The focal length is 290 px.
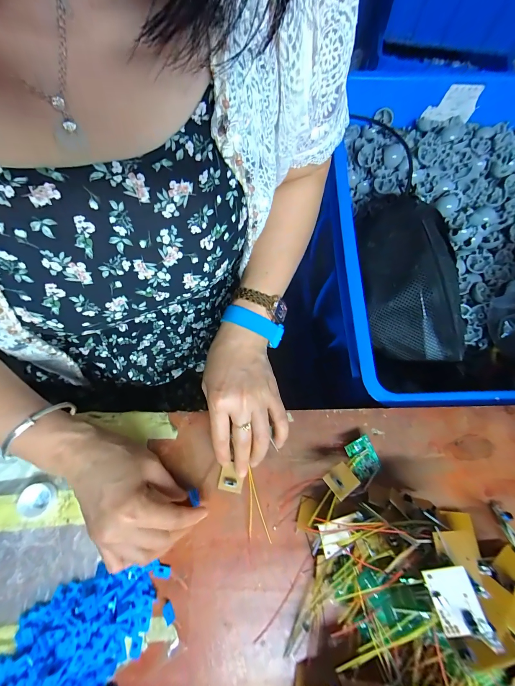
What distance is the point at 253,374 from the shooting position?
0.28 metres

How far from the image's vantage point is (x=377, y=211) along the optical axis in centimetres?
53.2

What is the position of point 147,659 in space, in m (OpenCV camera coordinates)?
(-0.103, 0.296, 0.267)

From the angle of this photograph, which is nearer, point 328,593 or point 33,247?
point 33,247

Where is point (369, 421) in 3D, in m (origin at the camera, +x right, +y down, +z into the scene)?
(0.131, 0.092, 0.333)

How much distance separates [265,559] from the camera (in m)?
0.29

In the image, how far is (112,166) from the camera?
6.48 inches

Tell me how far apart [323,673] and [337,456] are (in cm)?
18.7

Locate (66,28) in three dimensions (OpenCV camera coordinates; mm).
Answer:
(-84, -138, 125)

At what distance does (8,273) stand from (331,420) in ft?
1.03

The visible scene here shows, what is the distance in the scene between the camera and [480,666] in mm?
218

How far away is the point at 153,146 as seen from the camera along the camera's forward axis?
6.60 inches

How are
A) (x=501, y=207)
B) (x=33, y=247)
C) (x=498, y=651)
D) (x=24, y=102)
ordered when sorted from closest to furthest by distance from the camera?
(x=24, y=102) < (x=33, y=247) < (x=498, y=651) < (x=501, y=207)

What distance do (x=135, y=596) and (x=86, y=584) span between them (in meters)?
0.05

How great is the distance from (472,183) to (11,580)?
901 millimetres

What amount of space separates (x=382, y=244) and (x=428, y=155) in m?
0.27

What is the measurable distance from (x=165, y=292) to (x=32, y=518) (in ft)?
0.90

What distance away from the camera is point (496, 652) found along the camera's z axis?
0.21 metres

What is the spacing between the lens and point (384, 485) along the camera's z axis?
0.31 m

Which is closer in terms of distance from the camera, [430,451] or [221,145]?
[221,145]

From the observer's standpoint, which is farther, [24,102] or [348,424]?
[348,424]

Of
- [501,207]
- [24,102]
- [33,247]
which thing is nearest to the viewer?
[24,102]

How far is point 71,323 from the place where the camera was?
21.7cm
